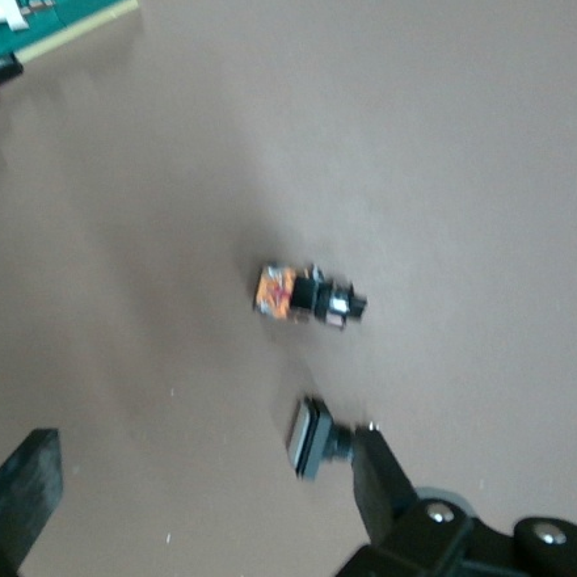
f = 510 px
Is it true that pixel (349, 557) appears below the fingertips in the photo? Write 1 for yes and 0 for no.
1
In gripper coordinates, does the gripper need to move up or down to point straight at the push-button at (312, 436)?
down
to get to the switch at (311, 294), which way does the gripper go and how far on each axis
6.3 cm right, 1.7 cm up, 19.1 cm forward
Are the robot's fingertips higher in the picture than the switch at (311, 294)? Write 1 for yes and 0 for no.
0
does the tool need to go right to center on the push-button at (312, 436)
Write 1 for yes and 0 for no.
1
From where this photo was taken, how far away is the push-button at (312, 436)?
35.9 cm
